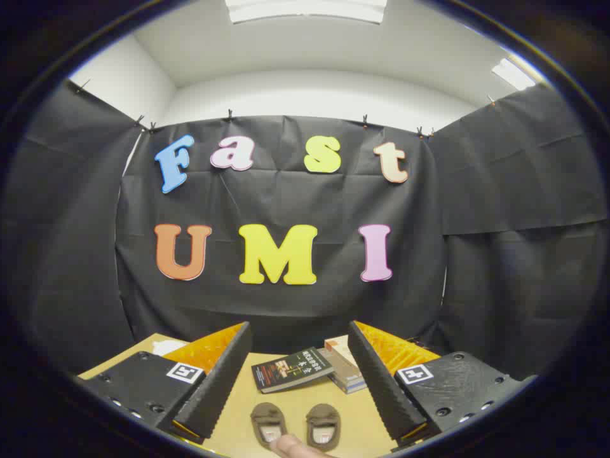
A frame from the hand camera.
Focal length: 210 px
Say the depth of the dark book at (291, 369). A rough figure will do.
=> It's 53 centimetres away.
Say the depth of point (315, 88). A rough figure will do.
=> It's 125 centimetres away.
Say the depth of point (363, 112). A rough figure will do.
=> It's 119 centimetres away.
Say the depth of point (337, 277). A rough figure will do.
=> It's 91 centimetres away.
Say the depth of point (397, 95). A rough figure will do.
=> It's 128 centimetres away.
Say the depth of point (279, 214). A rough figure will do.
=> It's 96 centimetres away.
